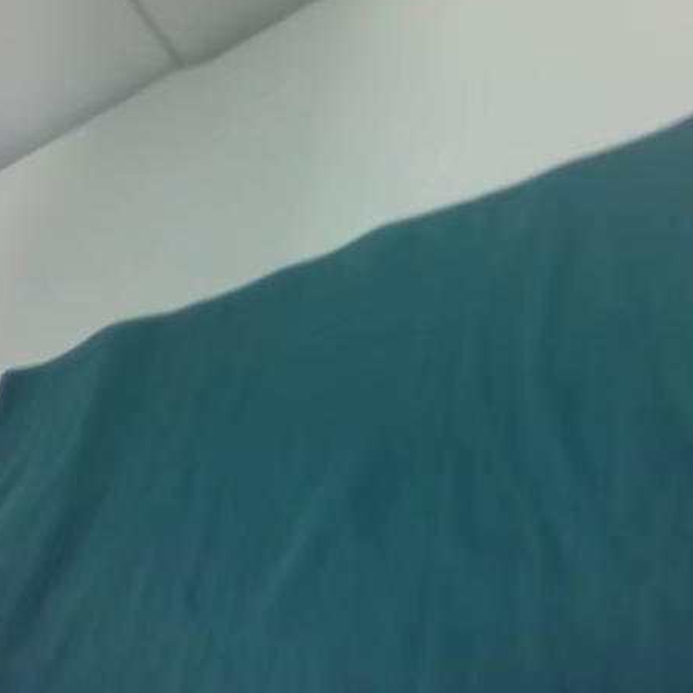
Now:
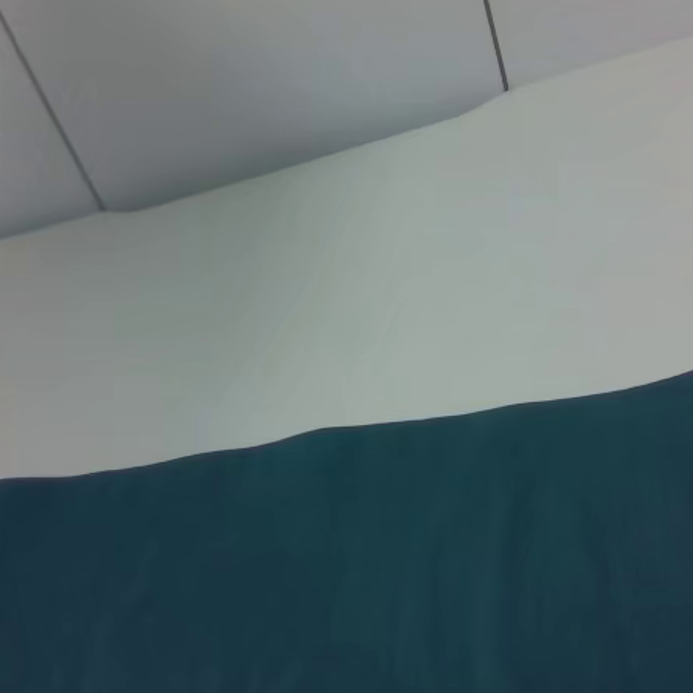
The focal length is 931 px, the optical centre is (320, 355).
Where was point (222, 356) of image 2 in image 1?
[295, 179]
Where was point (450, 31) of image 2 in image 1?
out of view
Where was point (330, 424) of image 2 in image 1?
[391, 220]
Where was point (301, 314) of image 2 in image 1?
[363, 125]
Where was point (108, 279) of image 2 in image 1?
[193, 131]
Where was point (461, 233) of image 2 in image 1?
[512, 10]
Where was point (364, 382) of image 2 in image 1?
[421, 176]
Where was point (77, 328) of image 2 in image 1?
[170, 181]
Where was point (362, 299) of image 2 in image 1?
[419, 98]
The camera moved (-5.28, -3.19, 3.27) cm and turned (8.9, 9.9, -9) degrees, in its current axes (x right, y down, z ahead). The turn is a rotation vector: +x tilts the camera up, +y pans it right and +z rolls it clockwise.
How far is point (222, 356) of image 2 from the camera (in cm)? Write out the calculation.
Match in image 1: (295, 179)
Lens distortion: small
Without the rotation = (295, 179) rotated by (-8.9, -9.9, 9) degrees = (151, 309)
Shift in x = 151 - 222 = -71 px
Pixels from centre = 151 - 320 = -169 px
Depth = (focal length × move right - pixels from centre × move ahead) / shift = (931 × (-5.28) - (-169) × 3.27) / (-71) = (-4915.68 - (-552.63)) / (-71) = -4363.05 / (-71) = 61.5 cm
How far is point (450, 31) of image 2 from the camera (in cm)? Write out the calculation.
Match in image 1: out of view, so can't triangulate
Depth ≈ 76.2 cm
